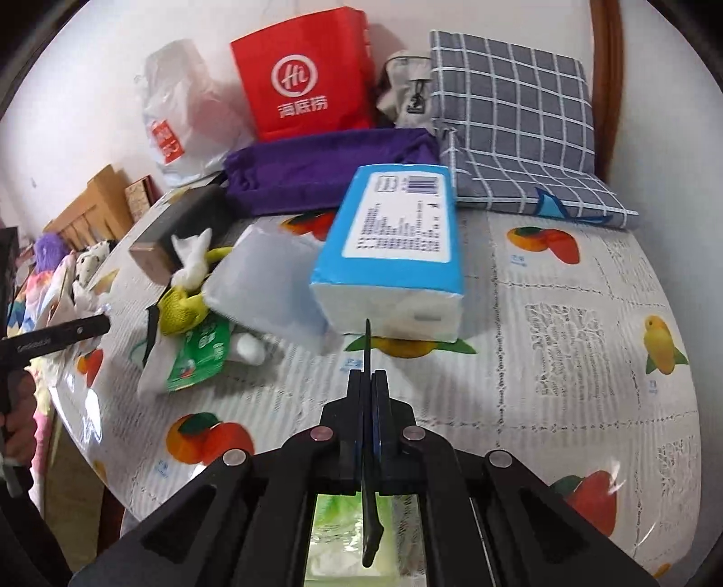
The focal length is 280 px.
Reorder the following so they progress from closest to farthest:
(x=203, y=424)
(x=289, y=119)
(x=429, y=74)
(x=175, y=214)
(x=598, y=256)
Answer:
(x=203, y=424), (x=598, y=256), (x=175, y=214), (x=429, y=74), (x=289, y=119)

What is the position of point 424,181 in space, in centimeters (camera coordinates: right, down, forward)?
(4.8, -10.4, 21.1)

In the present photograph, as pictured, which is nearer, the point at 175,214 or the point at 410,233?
the point at 410,233

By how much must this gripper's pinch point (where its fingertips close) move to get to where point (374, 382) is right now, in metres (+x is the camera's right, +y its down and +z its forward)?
(0.002, -0.007, -0.024)

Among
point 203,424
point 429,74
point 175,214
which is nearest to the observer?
point 203,424

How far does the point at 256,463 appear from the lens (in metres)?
0.067

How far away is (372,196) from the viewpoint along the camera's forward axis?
20.4 centimetres

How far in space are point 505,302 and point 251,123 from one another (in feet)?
1.909

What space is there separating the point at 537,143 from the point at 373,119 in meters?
0.285

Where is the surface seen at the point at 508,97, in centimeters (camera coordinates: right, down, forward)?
(20.1, -30.0, 27.4)

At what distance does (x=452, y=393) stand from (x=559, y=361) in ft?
0.274

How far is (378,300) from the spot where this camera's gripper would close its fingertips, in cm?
5.0

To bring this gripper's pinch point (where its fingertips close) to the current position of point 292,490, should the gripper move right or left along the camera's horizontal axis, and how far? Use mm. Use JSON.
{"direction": "left", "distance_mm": 19}

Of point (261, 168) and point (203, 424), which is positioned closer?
point (203, 424)

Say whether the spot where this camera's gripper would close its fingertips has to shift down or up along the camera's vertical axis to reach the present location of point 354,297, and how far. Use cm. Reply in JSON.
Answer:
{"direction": "up", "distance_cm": 4.2}

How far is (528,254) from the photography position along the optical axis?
22.6cm

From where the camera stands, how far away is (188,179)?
0.472m

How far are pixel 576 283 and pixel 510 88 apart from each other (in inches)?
11.89

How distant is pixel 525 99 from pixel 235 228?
449 millimetres

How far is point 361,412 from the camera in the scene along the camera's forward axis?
0.294ft

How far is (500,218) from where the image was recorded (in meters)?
0.261

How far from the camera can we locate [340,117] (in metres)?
0.406

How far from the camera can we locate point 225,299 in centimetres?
15.4

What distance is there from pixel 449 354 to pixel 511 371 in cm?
4.5

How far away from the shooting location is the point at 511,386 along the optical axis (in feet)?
0.516

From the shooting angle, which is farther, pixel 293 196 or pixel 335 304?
pixel 293 196

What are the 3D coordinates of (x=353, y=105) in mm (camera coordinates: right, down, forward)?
(-24, -345, 385)
